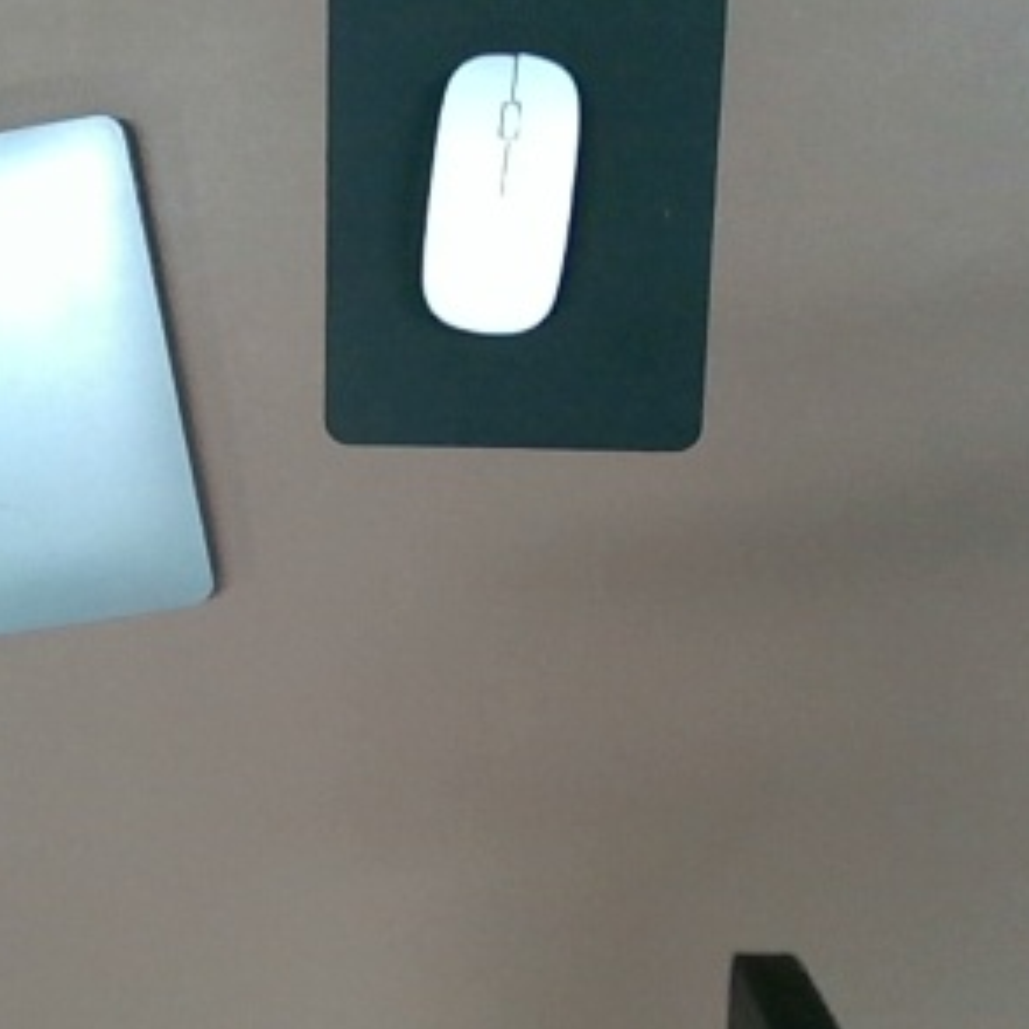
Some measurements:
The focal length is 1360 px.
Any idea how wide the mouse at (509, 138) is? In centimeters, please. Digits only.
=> 5.7
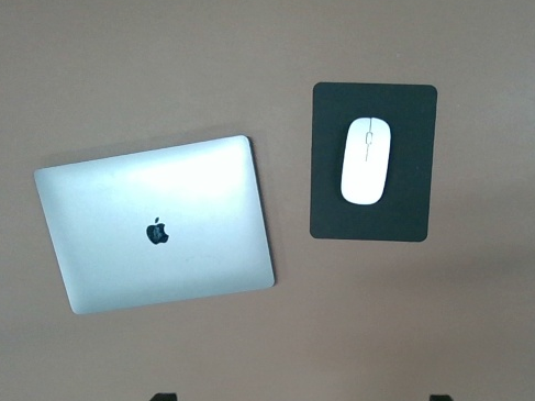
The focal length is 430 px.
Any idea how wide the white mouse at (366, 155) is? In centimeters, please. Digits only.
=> 5.6
